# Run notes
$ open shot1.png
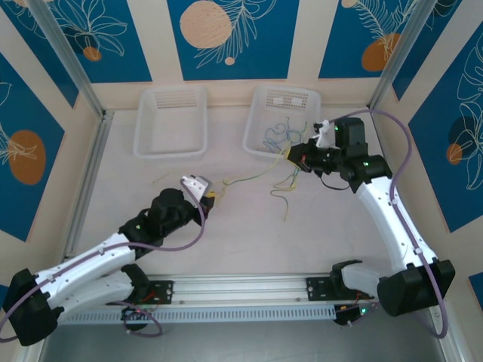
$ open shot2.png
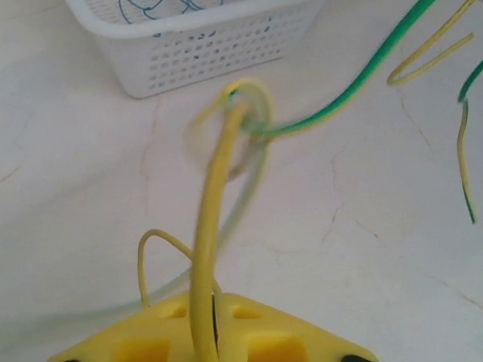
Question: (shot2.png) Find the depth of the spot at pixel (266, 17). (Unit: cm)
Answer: It's 36 centimetres away.

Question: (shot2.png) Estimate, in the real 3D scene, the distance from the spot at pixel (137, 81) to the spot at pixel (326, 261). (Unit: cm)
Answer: Best guess: 22 centimetres.

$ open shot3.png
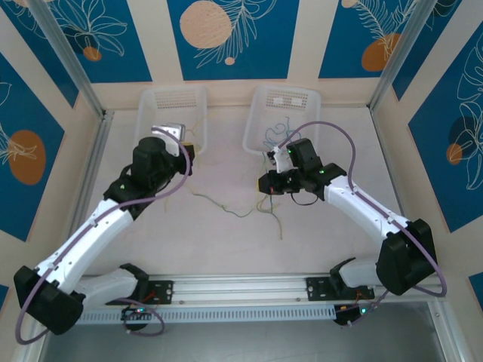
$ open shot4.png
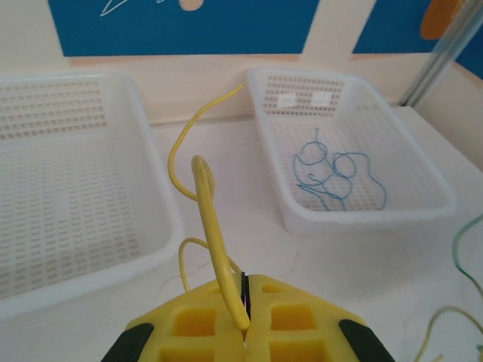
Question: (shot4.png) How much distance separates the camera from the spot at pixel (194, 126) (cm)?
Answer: Roughly 58 centimetres from the viewpoint.

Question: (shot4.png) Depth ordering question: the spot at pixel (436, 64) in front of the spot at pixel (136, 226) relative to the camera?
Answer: nope

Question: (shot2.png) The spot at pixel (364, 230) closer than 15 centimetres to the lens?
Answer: nope

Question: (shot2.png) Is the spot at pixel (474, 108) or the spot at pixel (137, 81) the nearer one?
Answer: The spot at pixel (137, 81) is the nearer one.

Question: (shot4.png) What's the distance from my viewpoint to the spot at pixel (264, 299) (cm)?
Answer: It's 7 centimetres away.

